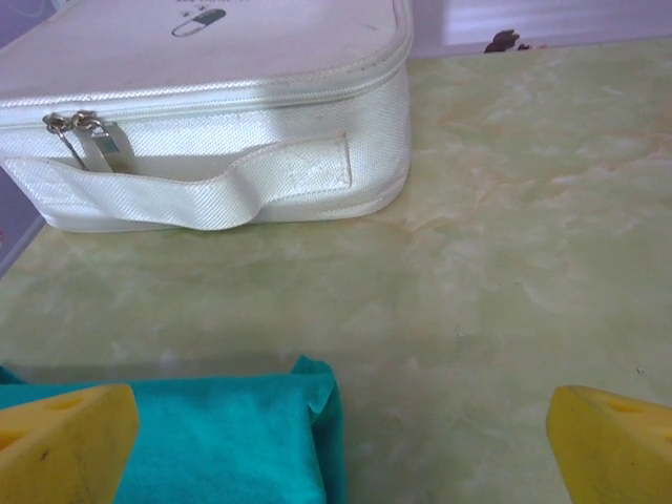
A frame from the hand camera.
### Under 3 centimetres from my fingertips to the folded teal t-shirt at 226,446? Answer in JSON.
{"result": false}

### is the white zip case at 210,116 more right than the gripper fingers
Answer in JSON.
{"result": false}

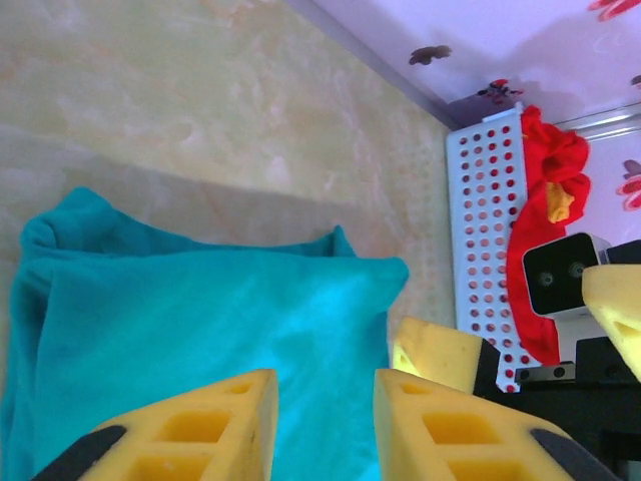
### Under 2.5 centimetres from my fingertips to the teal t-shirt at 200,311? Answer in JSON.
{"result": false}

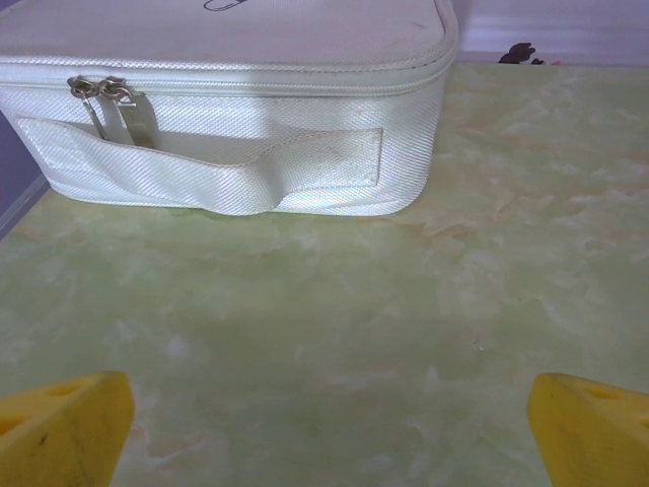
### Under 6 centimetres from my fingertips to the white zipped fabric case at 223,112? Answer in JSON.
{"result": false}

